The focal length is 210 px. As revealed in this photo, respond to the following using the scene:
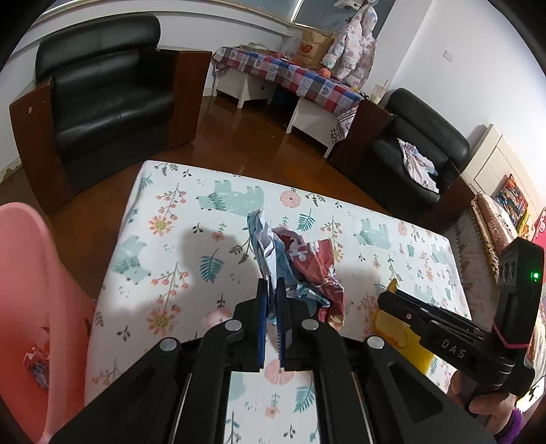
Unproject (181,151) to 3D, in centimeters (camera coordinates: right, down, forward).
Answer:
(-49.0, -43.5, 100.9)

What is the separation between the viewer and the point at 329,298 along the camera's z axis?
0.121 m

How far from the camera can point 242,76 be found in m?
1.388

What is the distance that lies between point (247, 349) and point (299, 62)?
190.0 centimetres

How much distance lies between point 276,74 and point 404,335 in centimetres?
162.8

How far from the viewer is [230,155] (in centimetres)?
111.5

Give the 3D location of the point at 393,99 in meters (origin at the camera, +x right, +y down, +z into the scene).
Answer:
(0.982, -1.066, 1.234)

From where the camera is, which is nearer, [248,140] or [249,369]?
[249,369]

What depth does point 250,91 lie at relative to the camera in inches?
60.09

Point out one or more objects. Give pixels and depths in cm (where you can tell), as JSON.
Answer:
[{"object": "checked-cloth desk", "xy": [290, 73], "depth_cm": 115.6}, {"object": "pink bin", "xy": [31, 307]}, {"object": "floral tablecloth", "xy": [164, 239], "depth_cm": 16.0}]

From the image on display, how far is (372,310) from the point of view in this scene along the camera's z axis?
0.187m

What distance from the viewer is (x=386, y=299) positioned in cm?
16.4

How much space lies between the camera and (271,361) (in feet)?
0.439

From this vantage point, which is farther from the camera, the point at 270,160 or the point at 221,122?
the point at 221,122

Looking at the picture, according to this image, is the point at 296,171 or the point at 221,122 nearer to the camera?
the point at 296,171

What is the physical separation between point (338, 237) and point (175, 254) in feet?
0.557

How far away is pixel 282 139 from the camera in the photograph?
4.645 ft

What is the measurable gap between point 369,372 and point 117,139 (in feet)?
3.228
